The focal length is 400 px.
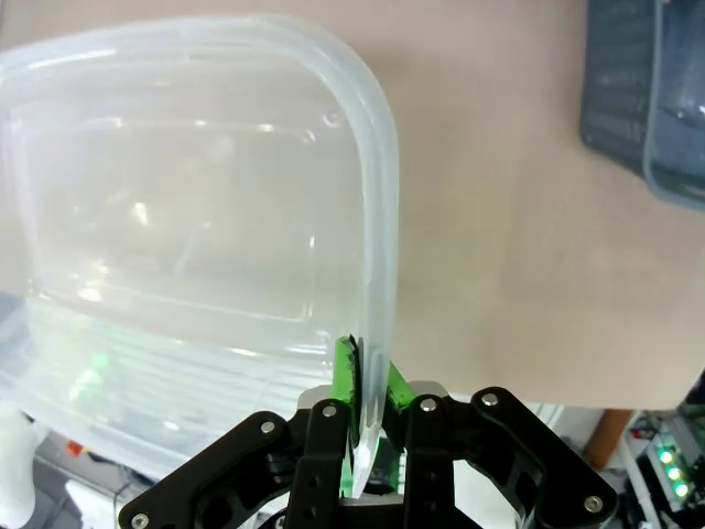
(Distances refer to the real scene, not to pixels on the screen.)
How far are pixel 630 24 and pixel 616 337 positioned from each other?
0.313 meters

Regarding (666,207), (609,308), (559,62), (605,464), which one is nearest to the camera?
(559,62)

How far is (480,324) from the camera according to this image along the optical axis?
0.373 metres

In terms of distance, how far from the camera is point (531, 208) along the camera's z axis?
1.049ft

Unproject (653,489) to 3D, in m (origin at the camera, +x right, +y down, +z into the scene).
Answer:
(1.616, 1.170, 1.469)

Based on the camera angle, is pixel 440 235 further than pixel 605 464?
No

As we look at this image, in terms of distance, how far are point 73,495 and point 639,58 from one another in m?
1.342

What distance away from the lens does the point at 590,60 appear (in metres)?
0.251

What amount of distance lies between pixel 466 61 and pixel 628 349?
1.135 feet

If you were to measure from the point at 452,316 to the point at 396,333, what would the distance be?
5.7 cm

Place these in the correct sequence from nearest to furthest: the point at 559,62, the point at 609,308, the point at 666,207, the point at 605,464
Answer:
the point at 559,62 → the point at 666,207 → the point at 609,308 → the point at 605,464

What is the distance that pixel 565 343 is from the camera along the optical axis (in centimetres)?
37.1

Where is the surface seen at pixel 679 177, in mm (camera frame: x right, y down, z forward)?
(292, -84, 265)

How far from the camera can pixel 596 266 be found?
1.092 feet

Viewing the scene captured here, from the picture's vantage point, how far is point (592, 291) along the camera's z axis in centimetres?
34.4

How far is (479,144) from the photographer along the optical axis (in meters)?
0.304

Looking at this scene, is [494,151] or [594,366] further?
[594,366]

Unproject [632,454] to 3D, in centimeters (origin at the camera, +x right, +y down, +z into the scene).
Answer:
(147.5, 96.2, 158.2)

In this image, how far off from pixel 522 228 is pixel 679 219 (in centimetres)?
17.8

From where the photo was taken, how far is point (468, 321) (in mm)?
372

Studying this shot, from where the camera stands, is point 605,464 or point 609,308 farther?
point 605,464

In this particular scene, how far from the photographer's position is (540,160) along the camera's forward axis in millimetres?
302

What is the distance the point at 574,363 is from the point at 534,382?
0.049 meters
